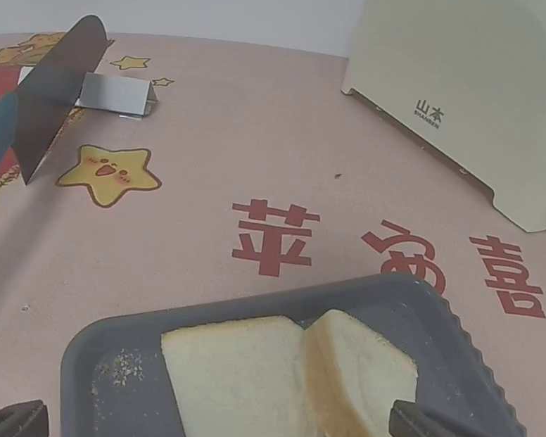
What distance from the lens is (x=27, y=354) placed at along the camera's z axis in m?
0.120

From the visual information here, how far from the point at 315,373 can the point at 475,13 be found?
256 mm

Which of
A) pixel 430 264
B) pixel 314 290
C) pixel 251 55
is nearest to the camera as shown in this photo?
pixel 314 290

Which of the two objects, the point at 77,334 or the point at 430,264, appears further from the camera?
the point at 430,264

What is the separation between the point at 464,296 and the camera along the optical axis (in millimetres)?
185

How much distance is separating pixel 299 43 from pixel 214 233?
355 millimetres

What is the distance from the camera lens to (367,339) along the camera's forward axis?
0.136m

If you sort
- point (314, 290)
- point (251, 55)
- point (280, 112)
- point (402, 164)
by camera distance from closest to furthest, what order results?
point (314, 290)
point (402, 164)
point (280, 112)
point (251, 55)

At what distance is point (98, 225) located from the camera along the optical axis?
0.178 metres

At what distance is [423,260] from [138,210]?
16.2 centimetres

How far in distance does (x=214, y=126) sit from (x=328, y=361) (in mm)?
200

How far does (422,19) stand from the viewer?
10.26 inches

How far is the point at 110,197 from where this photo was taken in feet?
0.640

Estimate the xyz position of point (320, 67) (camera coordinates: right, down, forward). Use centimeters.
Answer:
(5.7, -17.4, 40.8)

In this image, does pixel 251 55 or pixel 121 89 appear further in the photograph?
pixel 251 55

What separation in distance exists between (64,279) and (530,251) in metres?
0.283

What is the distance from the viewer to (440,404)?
134 mm

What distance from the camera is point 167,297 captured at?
155 mm

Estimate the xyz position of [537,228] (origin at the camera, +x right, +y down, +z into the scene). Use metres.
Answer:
(0.191, 0.006, 0.236)

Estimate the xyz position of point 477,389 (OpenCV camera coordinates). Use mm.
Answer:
(87, 69, 134)

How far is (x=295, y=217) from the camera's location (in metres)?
0.208

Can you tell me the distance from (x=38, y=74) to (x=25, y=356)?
5.94 inches
